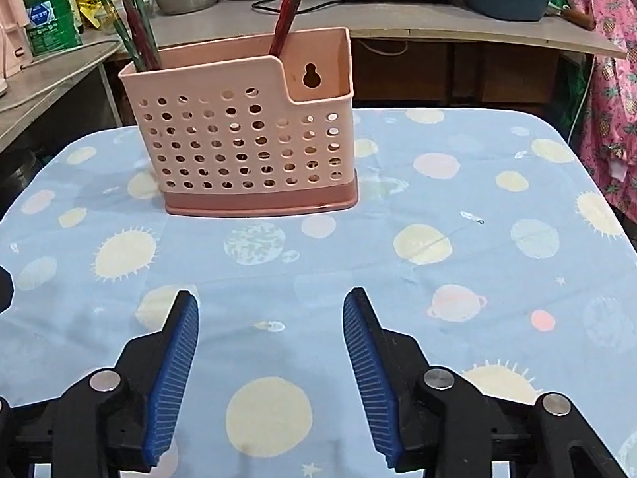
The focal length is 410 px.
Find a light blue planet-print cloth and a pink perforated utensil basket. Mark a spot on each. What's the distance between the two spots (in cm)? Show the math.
Light blue planet-print cloth: at (482, 245), depth ~ 30.1 cm
Pink perforated utensil basket: at (243, 131), depth ~ 32.4 cm
Difference across the image ~ 21.5 cm
Depth difference = 32.4 - 30.1 = 2.3 cm
Total distance = sqrt(difference across the image**2 + depth difference**2) = sqrt(21.5**2 + 2.3**2) = 21.6 cm
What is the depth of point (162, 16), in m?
0.983
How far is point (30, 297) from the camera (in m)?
0.327
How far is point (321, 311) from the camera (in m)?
0.281
